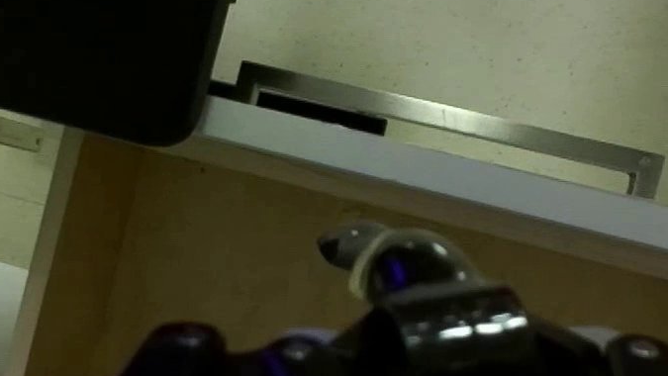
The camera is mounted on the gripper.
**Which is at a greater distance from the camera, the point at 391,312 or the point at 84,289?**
The point at 84,289

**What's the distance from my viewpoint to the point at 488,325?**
~13.4 cm

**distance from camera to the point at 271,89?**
~42.5 cm

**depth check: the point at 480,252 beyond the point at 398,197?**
Yes

